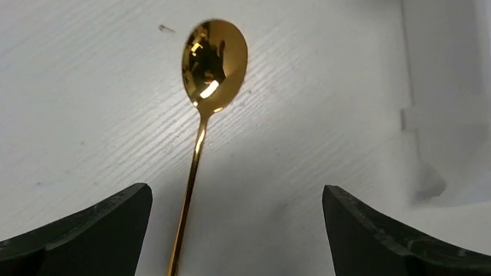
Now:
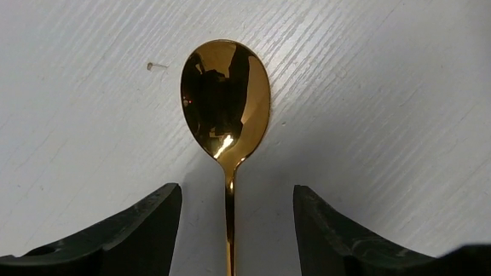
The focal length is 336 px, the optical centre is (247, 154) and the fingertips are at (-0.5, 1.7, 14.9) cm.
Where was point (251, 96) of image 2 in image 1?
[234, 59]
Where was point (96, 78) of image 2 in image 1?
[117, 25]
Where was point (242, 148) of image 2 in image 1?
[219, 98]
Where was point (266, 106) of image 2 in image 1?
[243, 70]
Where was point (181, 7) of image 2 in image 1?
out of view
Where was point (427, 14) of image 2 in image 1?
[356, 42]
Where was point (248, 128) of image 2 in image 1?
[228, 80]
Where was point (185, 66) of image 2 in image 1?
[191, 32]
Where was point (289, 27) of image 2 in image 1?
[267, 28]
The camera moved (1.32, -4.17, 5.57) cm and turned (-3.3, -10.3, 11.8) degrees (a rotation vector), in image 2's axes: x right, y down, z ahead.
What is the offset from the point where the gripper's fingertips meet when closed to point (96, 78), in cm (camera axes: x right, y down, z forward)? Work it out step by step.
Match in image 1: (117, 25)
Lens distortion: small
With the camera's turn undone = (117, 25) rotated by (3.3, 10.3, -11.8) degrees = (156, 33)
Parallax in x = 156 - 96 = 60 px
Pixels from centre = 156 - 247 = -91 px
Depth = (focal length * move right - pixels from centre * move ahead) / parallax = (336 * 1.32 - (-91) * 5.57) / 60 = (443.52 - (-506.87)) / 60 = 950.39 / 60 = 15.8 cm
Right of the camera = (x - centre x) * depth / focal length = (96 - 247) * 15.8 / 336 = -7.1 cm
Down from the camera = (y - centre y) * depth / focal length = (78 - 154) * 15.8 / 336 = -3.6 cm
From the fingertips = (right, down, depth) - fingertips = (-7.1, -3.6, 15.8) - (-0.5, 1.7, 14.9) = (-6.6, -5.3, 0.9) cm
Would the fingertips close on that exact spot? no
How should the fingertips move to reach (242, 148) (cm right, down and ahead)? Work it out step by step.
Match in image 1: (219, 98)
Lens distortion: small
With the camera's turn undone = (219, 98) rotated by (3.3, 10.3, -11.8) degrees = (266, 79)
Parallax in y = 79 - 148 = -69 px
Pixels from centre = 79 - 154 = -75 px
Depth = (focal length * move down - pixels from centre * move ahead) / parallax = (336 * (-4.17) - (-75) * 5.57) / (-69) = (-1401.12 - (-417.75)) / (-69) = -983.37 / (-69) = 14.3 cm
Right of the camera = (x - centre x) * depth / focal length = (242 - 247) * 14.3 / 336 = -0.2 cm
Down from the camera = (y - centre y) * depth / focal length = (148 - 154) * 14.3 / 336 = -0.3 cm
From the fingertips = (right, down, depth) - fingertips = (-0.2, -0.3, 14.3) - (-0.5, 1.7, 14.9) = (0.3, -2.0, -0.6) cm
Would the fingertips close on that exact spot? maybe
